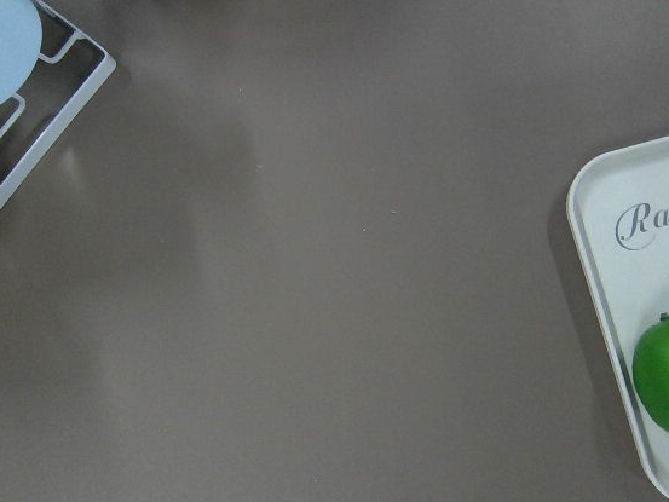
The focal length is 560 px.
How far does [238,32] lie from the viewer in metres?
0.373

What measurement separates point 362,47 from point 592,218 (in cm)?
18.4

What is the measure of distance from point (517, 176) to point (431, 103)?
0.237ft

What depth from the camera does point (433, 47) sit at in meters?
0.369

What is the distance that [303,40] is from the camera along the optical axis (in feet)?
1.220

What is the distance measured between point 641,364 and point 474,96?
193 millimetres

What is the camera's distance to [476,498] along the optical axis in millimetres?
340

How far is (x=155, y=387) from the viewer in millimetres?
351

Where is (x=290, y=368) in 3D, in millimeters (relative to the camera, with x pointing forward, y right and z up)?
(350, -27, -73)

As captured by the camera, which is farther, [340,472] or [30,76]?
[30,76]

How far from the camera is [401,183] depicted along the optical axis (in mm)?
360

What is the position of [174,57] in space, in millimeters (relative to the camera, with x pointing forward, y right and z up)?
(373, -104, 127)

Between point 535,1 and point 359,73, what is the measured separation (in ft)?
0.409

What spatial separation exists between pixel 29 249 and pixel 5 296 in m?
0.033

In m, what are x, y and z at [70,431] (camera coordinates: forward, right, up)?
(0.350, -0.164, -0.112)

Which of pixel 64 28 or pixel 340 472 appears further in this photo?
pixel 64 28

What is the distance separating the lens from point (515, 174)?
1.179 feet

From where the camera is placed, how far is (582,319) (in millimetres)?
349

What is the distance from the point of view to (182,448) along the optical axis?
34.7cm

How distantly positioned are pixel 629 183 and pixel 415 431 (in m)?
0.207
